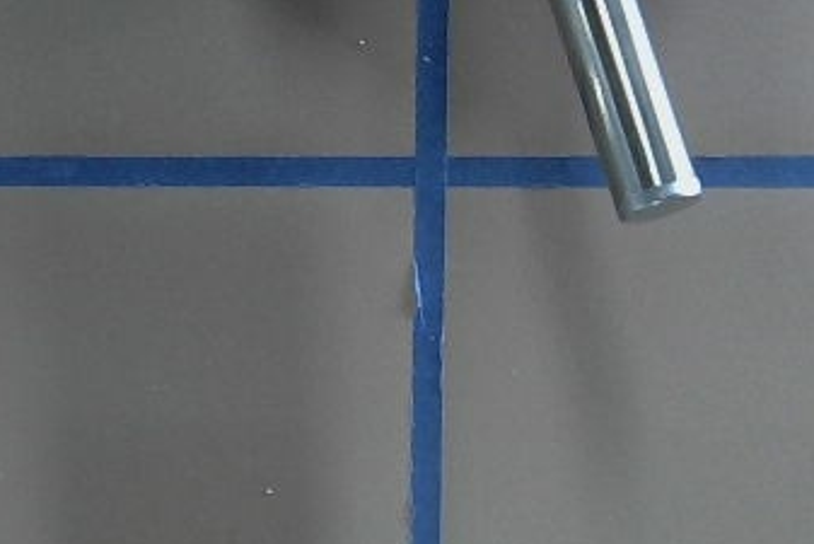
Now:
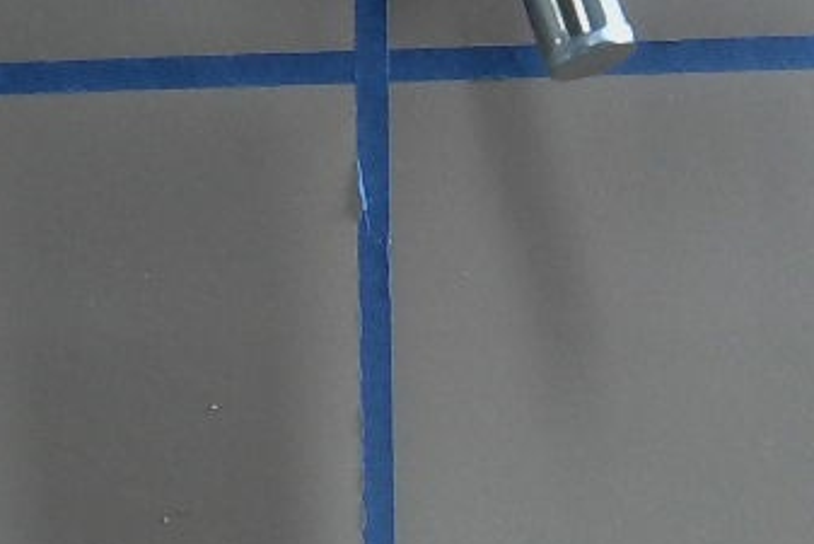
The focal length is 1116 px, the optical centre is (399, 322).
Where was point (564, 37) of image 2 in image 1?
[636, 190]
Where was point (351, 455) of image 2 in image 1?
[399, 542]
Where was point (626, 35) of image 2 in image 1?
[694, 187]
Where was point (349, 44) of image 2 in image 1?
[409, 150]
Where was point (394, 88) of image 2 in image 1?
[451, 192]
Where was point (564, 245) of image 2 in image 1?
[609, 347]
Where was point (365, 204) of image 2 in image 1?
[421, 302]
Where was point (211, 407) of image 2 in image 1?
[266, 492]
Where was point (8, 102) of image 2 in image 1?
[81, 195]
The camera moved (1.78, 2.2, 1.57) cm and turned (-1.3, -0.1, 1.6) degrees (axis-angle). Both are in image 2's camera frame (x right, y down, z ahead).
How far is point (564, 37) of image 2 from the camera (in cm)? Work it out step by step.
In image 1: (636, 190)
Lens distortion: small
Without the rotation = (636, 190) rotated by (1.3, 0.1, -1.6) degrees = (635, 158)
Shift in y = 158 - 37 = 121 px
Pixels from centre = 158 - 322 = -164 px
Depth = (focal length * move down - pixels from centre * move ahead) / shift = (1116 * 2.2 - (-164) * 1.57) / 121 = (2455.2 - (-257.48)) / 121 = 2712.68 / 121 = 22.4 cm
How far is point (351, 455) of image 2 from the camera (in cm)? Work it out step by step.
In image 1: (399, 542)
Lens distortion: small
Without the rotation = (399, 542) rotated by (1.3, 0.1, -1.6) degrees = (407, 516)
Shift in y = 516 - 455 = 61 px
Pixels from centre = 516 - 322 = 194 px
Depth = (focal length * move down - pixels from centre * move ahead) / shift = (1116 * 2.2 - 194 * 1.57) / 61 = (2455.2 - 304.58) / 61 = 2150.62 / 61 = 35.3 cm
